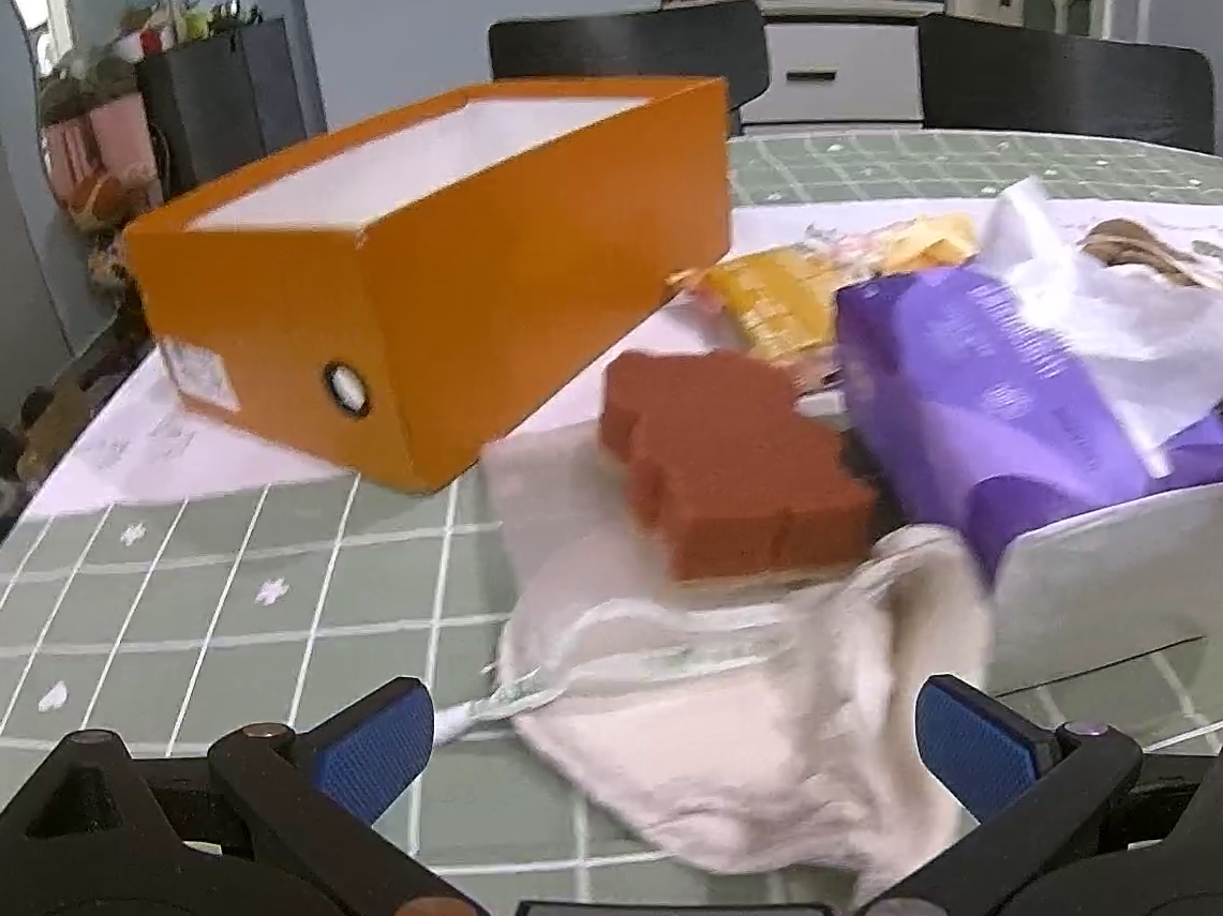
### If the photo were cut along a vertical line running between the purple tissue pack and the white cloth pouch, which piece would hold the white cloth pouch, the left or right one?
Left

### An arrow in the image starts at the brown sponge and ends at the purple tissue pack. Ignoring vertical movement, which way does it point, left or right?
Right

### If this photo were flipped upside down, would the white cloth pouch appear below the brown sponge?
No

